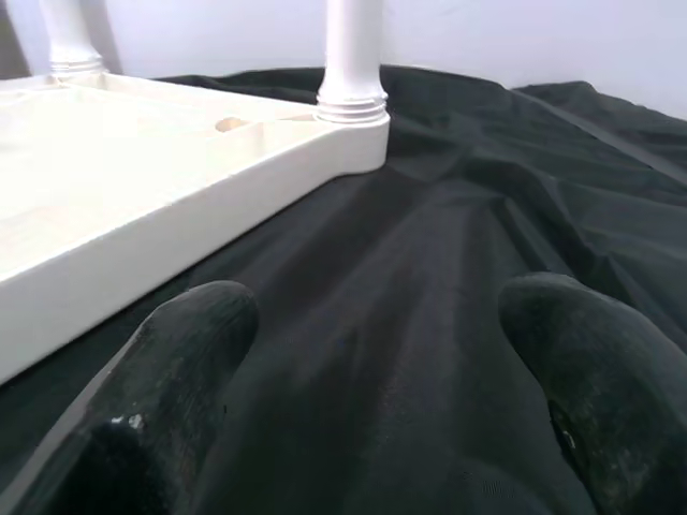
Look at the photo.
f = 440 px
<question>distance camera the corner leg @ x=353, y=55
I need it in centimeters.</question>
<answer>29.2 cm</answer>
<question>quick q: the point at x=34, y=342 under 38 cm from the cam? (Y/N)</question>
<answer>Y</answer>
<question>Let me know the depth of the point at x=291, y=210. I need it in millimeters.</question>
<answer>287 mm</answer>
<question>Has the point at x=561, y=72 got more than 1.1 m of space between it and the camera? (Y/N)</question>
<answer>N</answer>
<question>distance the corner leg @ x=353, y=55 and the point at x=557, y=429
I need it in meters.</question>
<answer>0.269 m</answer>
